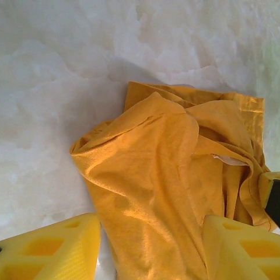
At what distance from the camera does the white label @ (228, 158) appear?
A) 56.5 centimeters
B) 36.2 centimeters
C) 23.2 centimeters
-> C)
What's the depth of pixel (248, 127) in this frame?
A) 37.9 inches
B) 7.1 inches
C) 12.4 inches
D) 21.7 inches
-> C)
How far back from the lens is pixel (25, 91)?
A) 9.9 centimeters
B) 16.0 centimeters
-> B)
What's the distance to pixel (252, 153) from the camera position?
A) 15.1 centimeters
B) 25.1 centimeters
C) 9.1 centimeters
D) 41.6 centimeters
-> B)
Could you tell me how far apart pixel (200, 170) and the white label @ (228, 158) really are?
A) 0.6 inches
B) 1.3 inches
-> B)
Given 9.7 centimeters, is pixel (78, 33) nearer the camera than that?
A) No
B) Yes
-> A)
